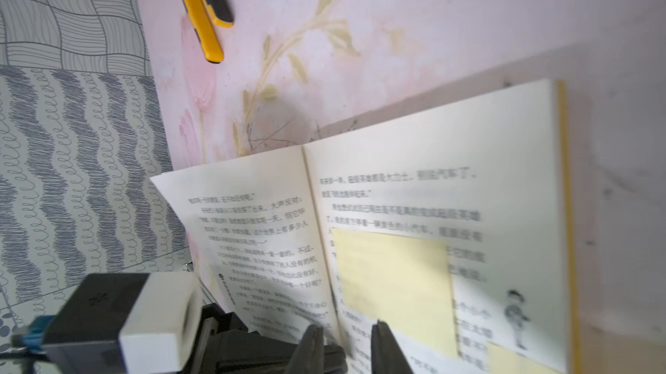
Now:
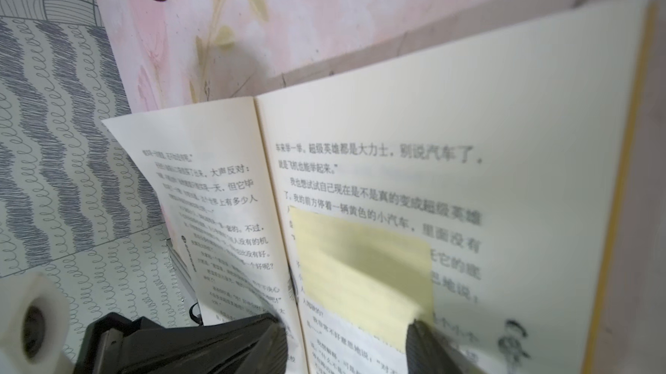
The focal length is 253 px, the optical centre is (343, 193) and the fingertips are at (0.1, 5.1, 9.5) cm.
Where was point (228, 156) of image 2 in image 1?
[285, 191]
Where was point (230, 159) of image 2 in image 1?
[287, 193]
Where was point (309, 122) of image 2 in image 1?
[347, 161]
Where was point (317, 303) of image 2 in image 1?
[355, 311]
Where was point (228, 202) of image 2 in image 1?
[284, 229]
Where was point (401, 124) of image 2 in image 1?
[415, 157]
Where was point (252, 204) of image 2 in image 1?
[304, 228]
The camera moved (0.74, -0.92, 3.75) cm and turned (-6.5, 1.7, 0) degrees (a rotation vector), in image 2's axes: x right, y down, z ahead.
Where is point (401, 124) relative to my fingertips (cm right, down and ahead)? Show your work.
In image 1: (415, 157)
Lens distortion: small
Without the rotation = (415, 157) rotated by (6.5, -1.7, 0) degrees = (408, 128)
Shift in x = 408 - 401 = 7 px, too small to triangulate
Depth ≈ 7.7 cm
Right of the camera = (x - centre x) × depth / focal length = (401 - 343) × 7.7 / 253 = 1.8 cm
Down from the camera = (y - centre y) × depth / focal length = (124 - 193) × 7.7 / 253 = -2.1 cm
From the fingertips = (right, down, depth) - fingertips = (1.8, -2.1, 7.7) - (0.1, 5.1, 9.5) = (1.7, -7.2, -1.8) cm
Between the fingers? no
